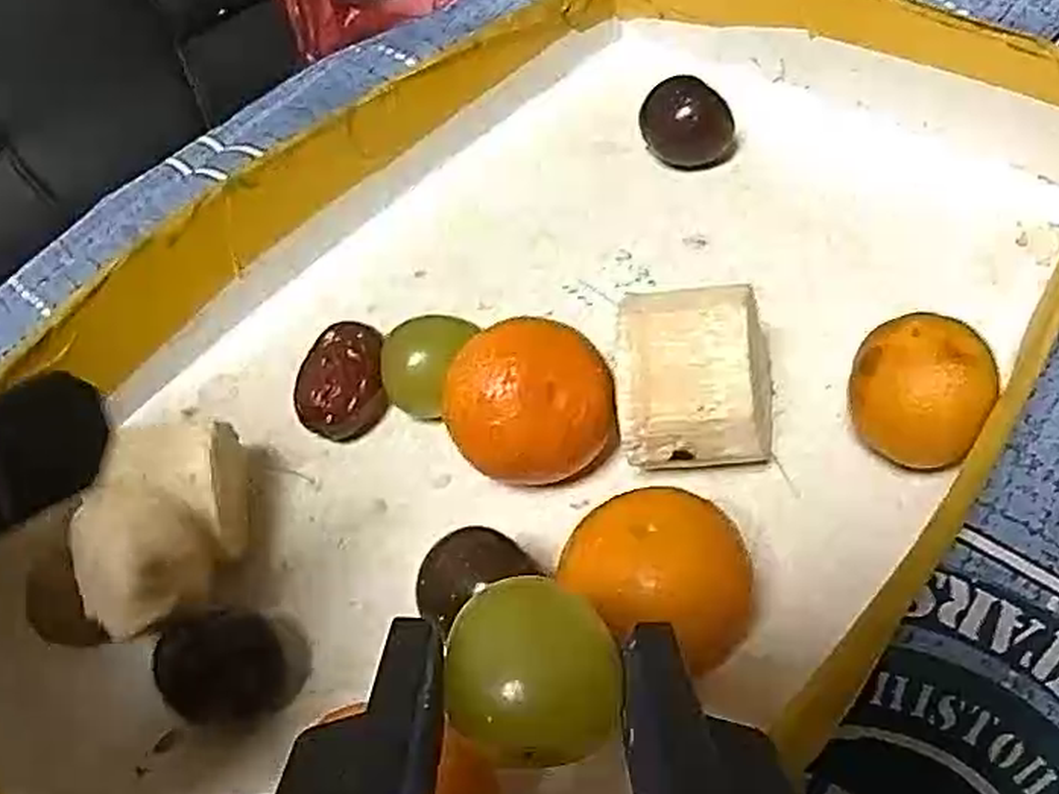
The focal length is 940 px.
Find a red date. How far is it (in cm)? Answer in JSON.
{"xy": [338, 393], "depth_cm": 21.3}
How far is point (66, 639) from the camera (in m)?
0.188
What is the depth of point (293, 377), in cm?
23.7
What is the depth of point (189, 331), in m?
0.243
